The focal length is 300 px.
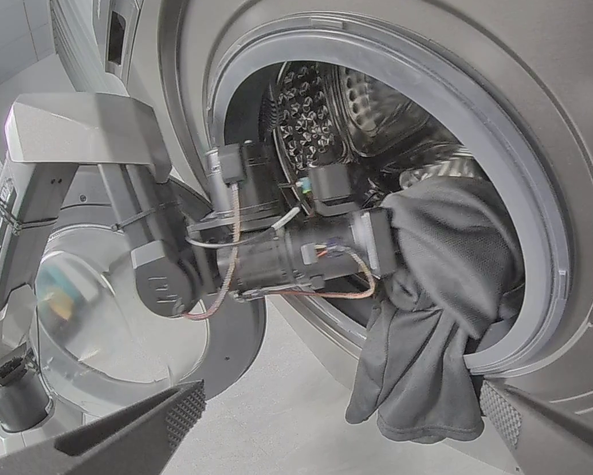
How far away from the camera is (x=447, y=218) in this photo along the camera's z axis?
0.611 feet

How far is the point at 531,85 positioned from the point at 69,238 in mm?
477

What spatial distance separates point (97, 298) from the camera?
39.2 centimetres

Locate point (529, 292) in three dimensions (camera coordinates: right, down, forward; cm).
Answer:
(11.9, 2.9, 12.4)

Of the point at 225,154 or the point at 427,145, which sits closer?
the point at 225,154

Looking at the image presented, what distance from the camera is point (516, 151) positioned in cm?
9.0

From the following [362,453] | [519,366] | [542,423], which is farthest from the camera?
[362,453]

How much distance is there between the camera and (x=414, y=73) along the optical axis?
102 mm

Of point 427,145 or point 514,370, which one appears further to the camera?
point 427,145

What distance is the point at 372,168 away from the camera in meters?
0.56

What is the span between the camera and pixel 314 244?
0.22 m

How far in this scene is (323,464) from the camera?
1.660 ft

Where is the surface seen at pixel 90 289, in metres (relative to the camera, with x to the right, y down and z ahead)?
(-0.297, 0.073, 0.384)

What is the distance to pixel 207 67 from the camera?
0.21 metres

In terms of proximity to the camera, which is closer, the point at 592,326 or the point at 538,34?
the point at 538,34

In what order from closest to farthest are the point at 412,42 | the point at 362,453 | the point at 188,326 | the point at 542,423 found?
1. the point at 542,423
2. the point at 412,42
3. the point at 188,326
4. the point at 362,453

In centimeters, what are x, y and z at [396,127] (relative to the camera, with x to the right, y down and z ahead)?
(16.3, -18.4, 45.7)

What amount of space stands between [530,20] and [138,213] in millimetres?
259

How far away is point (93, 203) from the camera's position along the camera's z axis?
13.25 inches

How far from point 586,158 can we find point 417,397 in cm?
24.7

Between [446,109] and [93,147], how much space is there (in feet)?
0.79

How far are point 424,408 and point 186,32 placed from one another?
389 millimetres

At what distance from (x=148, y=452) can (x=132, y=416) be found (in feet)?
0.04
